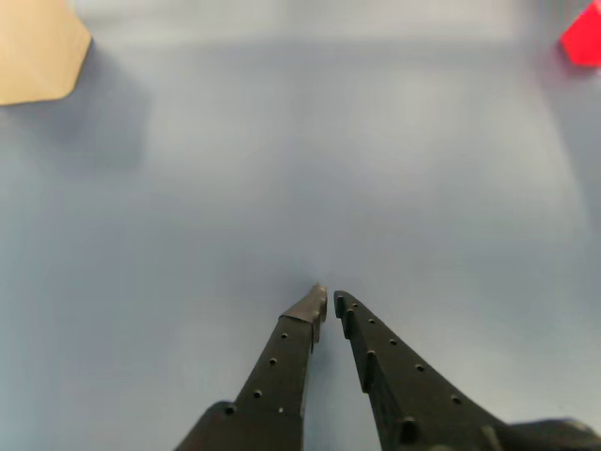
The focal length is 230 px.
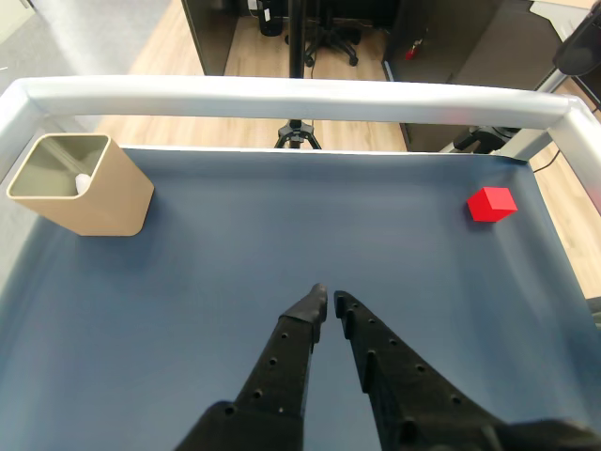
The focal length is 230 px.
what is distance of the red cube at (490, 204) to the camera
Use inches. 12.4
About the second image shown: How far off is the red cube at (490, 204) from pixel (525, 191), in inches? 4.2
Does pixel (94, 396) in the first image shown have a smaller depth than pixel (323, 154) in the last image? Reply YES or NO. YES
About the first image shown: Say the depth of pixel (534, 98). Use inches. 6.6
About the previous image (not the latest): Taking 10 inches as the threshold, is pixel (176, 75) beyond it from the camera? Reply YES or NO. NO
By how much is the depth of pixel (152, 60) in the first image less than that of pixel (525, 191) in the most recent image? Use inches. 6.6
